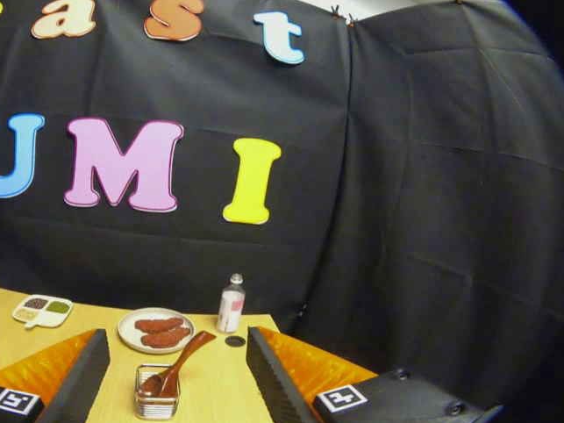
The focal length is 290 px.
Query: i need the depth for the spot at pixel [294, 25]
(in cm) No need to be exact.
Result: 93 centimetres.
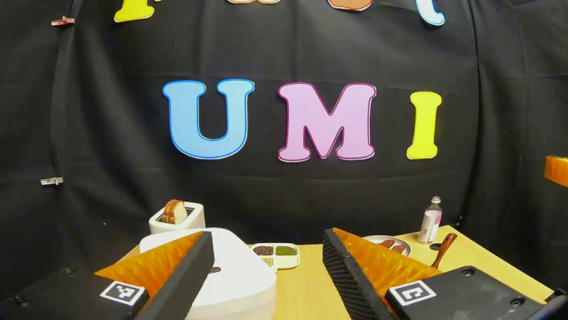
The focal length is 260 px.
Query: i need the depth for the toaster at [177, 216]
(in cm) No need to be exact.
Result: 71 centimetres.
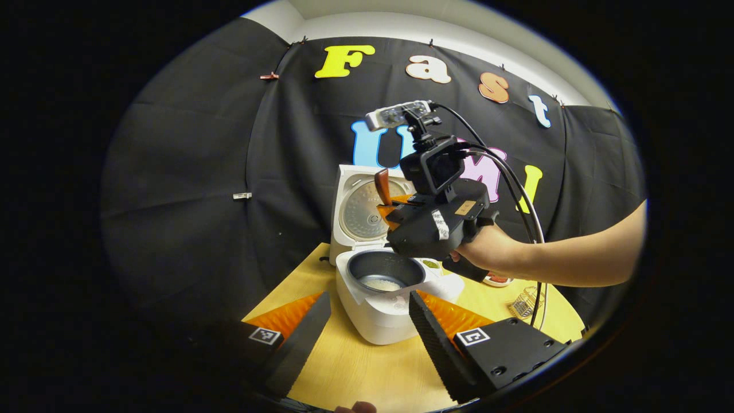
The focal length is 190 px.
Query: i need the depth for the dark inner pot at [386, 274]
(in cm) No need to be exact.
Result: 55 centimetres.
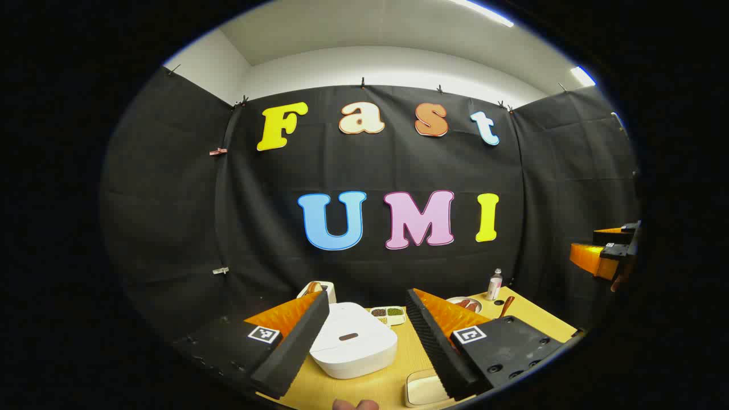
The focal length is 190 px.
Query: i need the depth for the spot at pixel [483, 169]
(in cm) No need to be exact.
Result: 85 centimetres.
